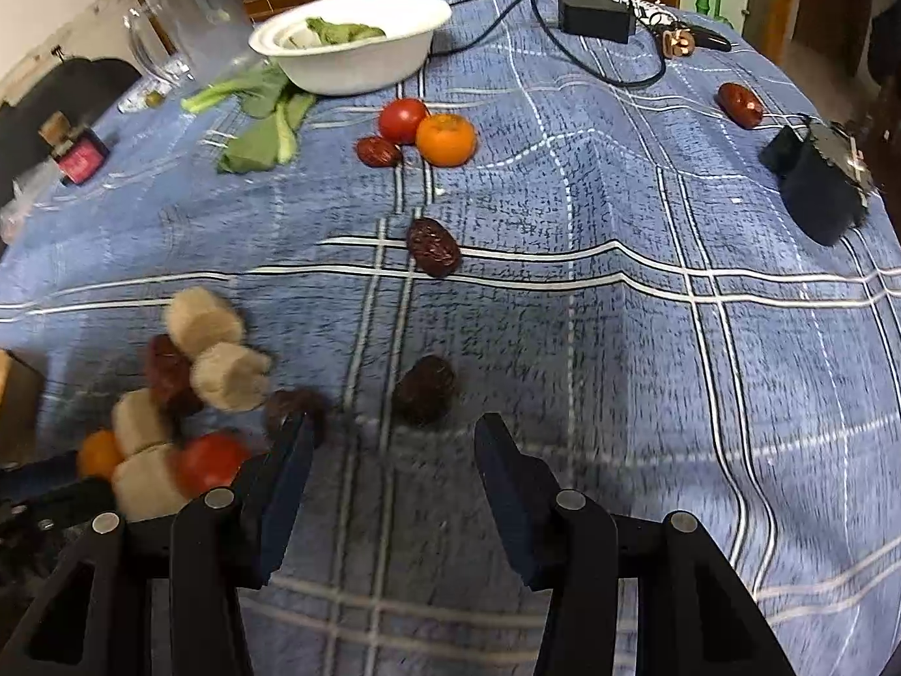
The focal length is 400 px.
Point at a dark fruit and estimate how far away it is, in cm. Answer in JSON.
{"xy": [431, 245], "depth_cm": 16.9}
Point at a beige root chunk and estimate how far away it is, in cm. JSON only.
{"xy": [228, 380], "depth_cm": 14.7}
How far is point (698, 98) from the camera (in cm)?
20.3
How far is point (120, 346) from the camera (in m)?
0.200
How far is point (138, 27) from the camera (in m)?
0.256
